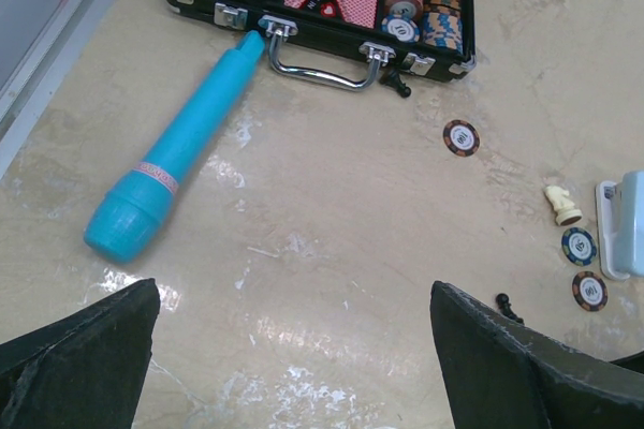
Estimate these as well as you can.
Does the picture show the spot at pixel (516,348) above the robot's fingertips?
No.

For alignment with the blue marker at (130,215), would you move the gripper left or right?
My answer: left.

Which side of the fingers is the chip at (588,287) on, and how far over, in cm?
Something like 27.3 cm to the right.

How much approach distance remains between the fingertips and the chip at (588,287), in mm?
164 mm.

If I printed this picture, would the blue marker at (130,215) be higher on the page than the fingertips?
Yes.

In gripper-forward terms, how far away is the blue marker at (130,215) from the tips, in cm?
About 13.3 cm, forward only.

